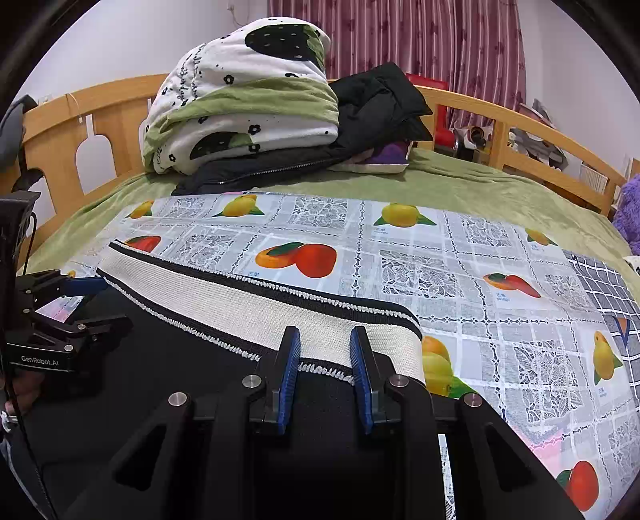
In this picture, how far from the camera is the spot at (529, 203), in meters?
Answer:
Roughly 0.462m from the viewpoint.
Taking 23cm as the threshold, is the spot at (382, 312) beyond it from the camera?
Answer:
No
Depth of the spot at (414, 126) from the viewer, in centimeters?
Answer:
Approximately 52.2cm.
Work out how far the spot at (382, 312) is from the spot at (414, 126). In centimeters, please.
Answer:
Roughly 59.4cm in a straight line.
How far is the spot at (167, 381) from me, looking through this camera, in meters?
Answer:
The depth is 0.113m.
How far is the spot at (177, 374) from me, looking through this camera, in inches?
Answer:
Depth: 4.6in.
